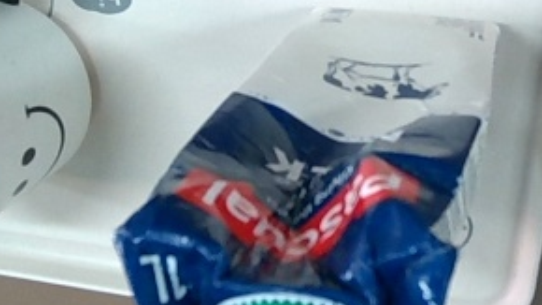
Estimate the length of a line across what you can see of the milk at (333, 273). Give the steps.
True size ~ 5.2 cm
Edge pixels: (128, 219), (444, 303)
Size in the image = sqrt((444 - 128)**2 + (303 - 219)**2) = 327 px
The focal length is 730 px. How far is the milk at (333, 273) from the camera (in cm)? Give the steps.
Distance from the camera = focal length * true size / size in the image = 730 * 5.2 / 327 = 11.6 cm
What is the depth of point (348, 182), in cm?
12.9
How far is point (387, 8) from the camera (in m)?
0.300
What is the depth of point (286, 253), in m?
0.118
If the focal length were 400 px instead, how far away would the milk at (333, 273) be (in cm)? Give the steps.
Distance from the camera = focal length * true size / size in the image = 400 * 5.2 / 327 = 6.4 cm
